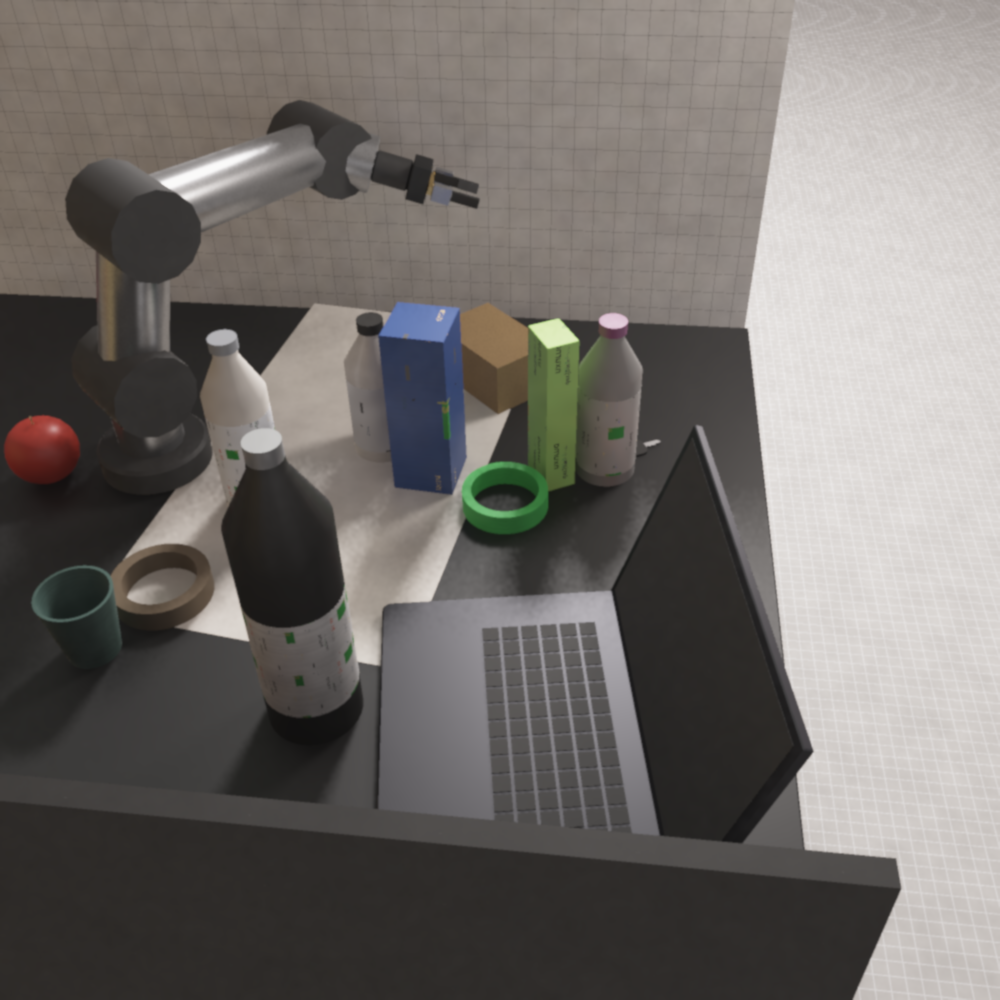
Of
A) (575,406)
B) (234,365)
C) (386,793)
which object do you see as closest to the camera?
(386,793)

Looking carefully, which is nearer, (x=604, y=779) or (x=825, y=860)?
(x=825, y=860)

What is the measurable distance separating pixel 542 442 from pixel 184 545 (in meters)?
0.401

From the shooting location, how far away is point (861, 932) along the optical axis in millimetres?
671

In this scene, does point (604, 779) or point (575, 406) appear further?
point (575, 406)

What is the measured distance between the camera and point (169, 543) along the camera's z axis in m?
1.126

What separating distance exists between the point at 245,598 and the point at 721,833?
40.5 cm

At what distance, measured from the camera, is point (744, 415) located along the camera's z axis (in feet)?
4.333

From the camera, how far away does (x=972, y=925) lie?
153.1 centimetres

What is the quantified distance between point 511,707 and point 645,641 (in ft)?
0.446

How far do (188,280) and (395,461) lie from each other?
668 millimetres

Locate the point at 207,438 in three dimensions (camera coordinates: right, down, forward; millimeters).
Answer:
(-344, -72, 1253)

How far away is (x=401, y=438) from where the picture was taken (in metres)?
1.175

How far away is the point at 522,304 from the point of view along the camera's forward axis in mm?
1624

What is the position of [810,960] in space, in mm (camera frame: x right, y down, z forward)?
(205, 303, 701)

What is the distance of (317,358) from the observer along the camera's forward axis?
1.436 meters

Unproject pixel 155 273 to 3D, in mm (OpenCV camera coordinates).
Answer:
(-352, -231, 1087)

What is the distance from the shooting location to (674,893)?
0.667m

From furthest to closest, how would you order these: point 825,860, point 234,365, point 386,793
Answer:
point 234,365 → point 386,793 → point 825,860

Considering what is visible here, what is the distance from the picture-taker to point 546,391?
1.126 meters

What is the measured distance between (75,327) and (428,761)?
0.924 metres

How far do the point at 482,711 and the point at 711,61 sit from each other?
35.31 inches
